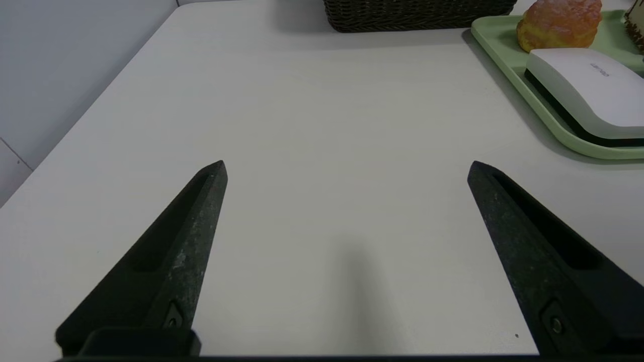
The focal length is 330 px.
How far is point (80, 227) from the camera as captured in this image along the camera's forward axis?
0.225 meters

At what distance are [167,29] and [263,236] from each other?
0.404 metres

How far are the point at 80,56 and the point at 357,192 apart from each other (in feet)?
1.073

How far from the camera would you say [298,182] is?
24.4 centimetres

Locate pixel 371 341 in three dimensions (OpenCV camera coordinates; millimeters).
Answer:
(27, 83, 165)

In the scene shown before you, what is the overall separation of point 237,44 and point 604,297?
17.22 inches

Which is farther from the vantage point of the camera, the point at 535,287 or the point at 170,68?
the point at 170,68

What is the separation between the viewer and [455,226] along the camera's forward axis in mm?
210

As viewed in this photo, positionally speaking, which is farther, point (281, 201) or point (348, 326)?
point (281, 201)

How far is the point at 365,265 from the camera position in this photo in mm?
194

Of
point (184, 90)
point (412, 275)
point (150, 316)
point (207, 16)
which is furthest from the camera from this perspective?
point (207, 16)

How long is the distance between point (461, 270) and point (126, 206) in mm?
231

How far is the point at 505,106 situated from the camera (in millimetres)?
297

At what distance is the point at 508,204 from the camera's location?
0.094 meters

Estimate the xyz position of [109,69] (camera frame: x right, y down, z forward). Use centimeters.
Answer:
(-24.9, -13.1, 38.2)

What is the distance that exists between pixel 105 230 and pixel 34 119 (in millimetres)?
148

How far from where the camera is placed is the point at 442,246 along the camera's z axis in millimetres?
200

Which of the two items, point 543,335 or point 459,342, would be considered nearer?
point 543,335

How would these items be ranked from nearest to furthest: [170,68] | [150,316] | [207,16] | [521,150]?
[150,316]
[521,150]
[170,68]
[207,16]

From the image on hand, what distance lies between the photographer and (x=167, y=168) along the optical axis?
10.29 inches

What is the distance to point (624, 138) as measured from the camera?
249 millimetres

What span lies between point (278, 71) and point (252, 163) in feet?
0.493

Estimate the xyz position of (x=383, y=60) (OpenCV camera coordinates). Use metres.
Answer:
(0.074, -0.135, 0.369)
